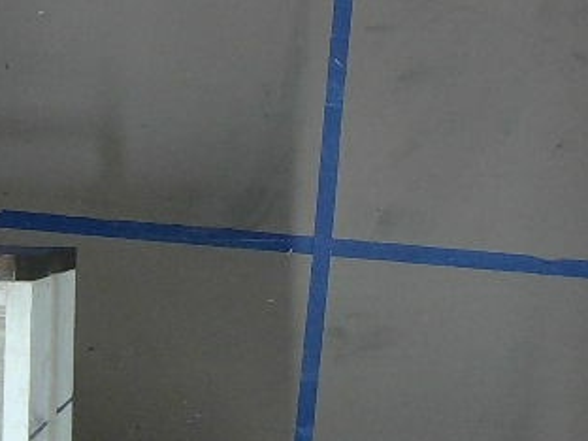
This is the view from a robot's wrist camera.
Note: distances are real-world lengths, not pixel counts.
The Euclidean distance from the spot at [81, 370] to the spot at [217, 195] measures 5 inches.
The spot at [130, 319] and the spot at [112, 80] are 5 inches apart.
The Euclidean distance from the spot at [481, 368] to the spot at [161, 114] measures 9 inches.
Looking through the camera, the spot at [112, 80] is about 19 inches away.
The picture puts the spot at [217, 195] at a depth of 19 inches.
